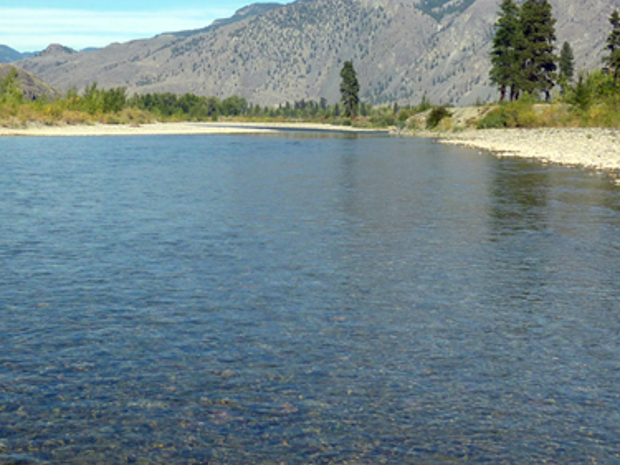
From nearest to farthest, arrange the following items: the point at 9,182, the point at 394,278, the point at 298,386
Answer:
the point at 298,386, the point at 394,278, the point at 9,182

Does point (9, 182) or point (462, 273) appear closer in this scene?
point (462, 273)

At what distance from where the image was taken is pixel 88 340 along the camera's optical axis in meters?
11.7

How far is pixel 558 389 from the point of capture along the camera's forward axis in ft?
34.8

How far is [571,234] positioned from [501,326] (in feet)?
35.8

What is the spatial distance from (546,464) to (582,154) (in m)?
52.9

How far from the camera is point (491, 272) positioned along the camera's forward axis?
59.3 ft

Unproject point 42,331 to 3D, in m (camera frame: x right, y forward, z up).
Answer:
(-4.09, 11.98, -1.52)

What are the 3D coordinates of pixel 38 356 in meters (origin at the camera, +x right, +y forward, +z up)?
(-3.72, 10.79, -1.71)

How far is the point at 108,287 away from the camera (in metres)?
15.2

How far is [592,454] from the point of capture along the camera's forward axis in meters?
8.67

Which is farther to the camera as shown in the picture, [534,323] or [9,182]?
[9,182]

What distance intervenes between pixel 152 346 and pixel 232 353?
1154 mm

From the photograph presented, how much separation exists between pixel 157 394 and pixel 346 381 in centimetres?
241

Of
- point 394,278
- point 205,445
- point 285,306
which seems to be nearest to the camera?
point 205,445

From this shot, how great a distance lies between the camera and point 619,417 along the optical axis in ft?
32.0

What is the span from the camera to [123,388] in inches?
384

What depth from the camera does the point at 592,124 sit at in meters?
82.5

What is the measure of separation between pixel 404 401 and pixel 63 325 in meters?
5.56

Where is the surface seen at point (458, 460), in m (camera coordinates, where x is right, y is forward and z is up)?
(1.39, 8.30, -2.19)

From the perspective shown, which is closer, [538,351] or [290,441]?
[290,441]

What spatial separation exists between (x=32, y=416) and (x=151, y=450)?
5.25 feet

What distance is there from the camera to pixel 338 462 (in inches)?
318
